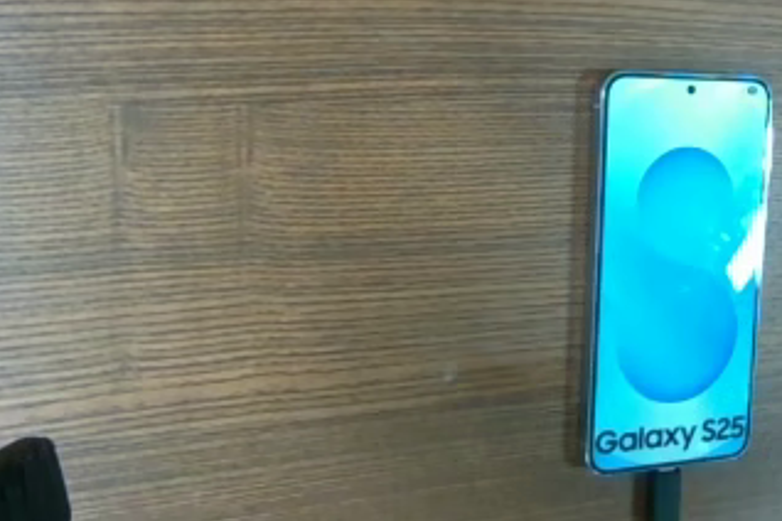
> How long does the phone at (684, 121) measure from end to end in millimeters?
It's about 146 millimetres long.
